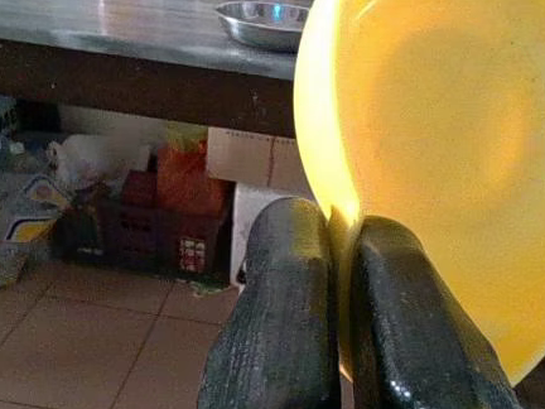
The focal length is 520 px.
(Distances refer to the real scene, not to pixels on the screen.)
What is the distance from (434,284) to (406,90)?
0.093 metres

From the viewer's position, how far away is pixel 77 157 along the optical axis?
1154 millimetres

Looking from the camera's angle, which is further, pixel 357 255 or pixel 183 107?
pixel 183 107

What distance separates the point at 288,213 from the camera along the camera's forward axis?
0.285ft

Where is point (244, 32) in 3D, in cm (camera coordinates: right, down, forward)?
(-2.9, -17.8, 52.9)

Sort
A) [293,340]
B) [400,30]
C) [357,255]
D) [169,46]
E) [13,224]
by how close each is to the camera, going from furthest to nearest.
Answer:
[13,224] > [169,46] > [400,30] > [357,255] > [293,340]

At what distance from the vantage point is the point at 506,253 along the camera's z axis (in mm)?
147

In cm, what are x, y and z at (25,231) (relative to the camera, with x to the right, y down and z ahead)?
(-51.0, 5.6, 108.5)

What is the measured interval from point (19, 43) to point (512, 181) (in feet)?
1.755

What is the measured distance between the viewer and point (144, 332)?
111.3 centimetres

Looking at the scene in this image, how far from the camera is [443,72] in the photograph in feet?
0.493

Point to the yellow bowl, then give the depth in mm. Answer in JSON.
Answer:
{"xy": [500, 111], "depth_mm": 154}

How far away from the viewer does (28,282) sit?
121.7 centimetres

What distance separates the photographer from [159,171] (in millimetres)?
1166

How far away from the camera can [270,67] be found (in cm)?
51.3

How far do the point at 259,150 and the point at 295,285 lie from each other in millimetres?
998

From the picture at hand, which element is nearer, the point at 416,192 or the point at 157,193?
the point at 416,192
